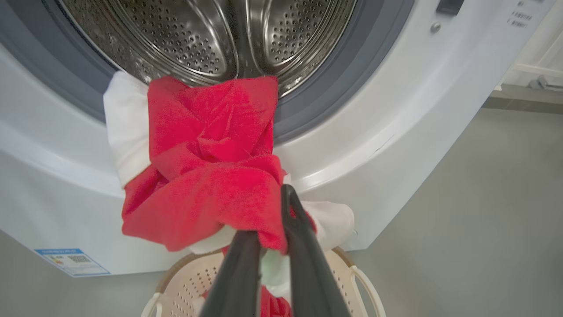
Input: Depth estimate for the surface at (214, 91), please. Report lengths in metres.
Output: around 0.204 metres
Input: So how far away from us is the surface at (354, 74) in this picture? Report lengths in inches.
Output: around 8.4 inches
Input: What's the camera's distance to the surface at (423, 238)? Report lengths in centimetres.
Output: around 55.8 centimetres
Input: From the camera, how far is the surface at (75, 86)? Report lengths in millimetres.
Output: around 186 millimetres
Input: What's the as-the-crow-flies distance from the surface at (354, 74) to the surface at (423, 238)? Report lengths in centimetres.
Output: around 53.8 centimetres
